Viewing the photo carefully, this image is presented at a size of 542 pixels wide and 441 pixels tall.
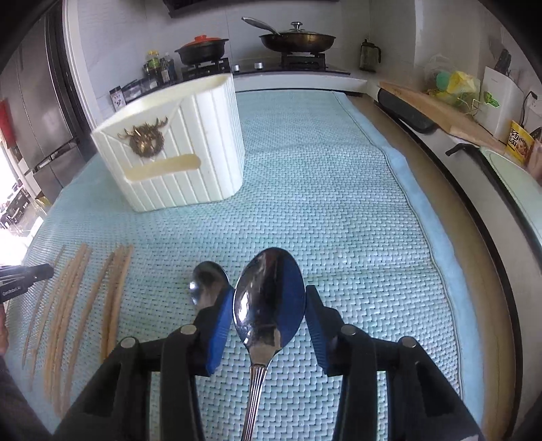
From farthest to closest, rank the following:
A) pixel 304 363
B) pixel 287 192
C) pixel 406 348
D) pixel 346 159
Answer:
pixel 346 159 > pixel 287 192 > pixel 304 363 > pixel 406 348

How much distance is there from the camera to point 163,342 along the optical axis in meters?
0.067

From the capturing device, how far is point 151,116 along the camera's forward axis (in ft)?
0.469

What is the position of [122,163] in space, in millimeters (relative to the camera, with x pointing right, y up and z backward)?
(-157, 78, -176)

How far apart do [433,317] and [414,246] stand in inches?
3.03

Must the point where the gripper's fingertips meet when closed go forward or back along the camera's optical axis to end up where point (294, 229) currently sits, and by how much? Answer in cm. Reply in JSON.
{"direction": "forward", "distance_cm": 7.3}

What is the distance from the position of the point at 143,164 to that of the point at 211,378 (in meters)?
0.209

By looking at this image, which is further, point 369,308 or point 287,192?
point 287,192

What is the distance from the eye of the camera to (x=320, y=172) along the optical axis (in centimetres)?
26.0

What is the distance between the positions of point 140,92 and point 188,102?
3.027 feet

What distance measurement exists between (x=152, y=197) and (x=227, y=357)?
193 millimetres

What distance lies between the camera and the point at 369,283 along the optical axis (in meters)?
0.158

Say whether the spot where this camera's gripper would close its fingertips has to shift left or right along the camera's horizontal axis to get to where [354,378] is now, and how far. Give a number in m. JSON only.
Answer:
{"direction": "right", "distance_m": 0.025}

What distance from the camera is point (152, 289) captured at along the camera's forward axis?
0.172 meters

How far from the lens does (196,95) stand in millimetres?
137

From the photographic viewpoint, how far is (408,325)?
0.129 metres

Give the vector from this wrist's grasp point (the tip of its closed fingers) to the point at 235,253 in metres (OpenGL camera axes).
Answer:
(-0.031, 0.019, -0.060)

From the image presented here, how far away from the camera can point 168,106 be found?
0.140 metres

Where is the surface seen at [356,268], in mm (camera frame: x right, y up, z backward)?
(79, -29, -171)

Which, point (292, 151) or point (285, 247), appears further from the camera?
point (292, 151)

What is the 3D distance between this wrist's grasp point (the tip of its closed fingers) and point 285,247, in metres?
0.068

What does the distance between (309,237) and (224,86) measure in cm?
16.5

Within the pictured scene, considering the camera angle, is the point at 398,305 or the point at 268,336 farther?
the point at 398,305

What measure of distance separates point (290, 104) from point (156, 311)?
51.5 centimetres

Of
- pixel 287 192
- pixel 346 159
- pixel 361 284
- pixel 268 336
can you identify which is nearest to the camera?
pixel 268 336

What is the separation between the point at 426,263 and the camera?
6.47 inches

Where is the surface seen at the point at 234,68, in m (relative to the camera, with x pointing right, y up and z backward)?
(-0.126, 0.623, -0.591)
